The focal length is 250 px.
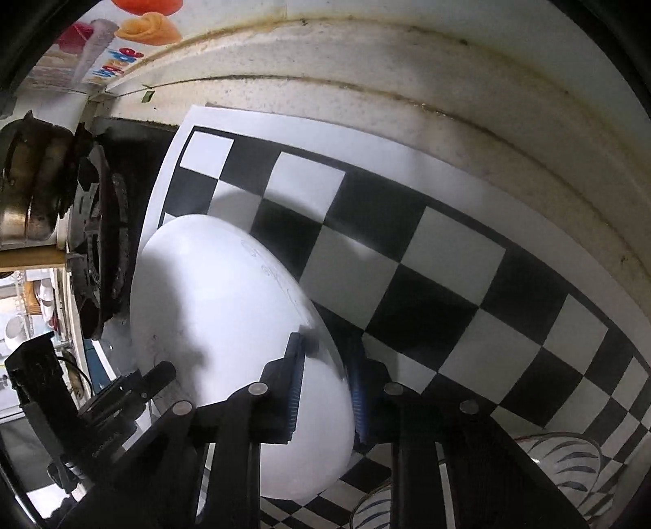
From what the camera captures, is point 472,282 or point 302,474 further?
point 302,474

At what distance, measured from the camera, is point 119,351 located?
27.4cm

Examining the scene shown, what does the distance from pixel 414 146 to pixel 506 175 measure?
4.6cm

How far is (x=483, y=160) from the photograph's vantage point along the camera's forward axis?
0.09 meters

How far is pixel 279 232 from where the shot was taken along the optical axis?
0.14m

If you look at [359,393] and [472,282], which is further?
[472,282]

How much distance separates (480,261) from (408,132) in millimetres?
69

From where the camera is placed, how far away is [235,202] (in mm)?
147

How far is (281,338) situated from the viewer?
0.13 m

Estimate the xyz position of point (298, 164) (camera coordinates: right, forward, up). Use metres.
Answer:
(-0.014, 0.127, 0.061)

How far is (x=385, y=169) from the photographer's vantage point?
0.11m

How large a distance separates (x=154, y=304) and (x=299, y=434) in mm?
151

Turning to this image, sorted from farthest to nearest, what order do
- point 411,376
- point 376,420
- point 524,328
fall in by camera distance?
point 411,376 → point 524,328 → point 376,420

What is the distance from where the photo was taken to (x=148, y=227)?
0.19 m

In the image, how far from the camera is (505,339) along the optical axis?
93mm

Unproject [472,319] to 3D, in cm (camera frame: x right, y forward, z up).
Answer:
(6.8, 10.0, -2.0)

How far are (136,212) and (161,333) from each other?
0.13m
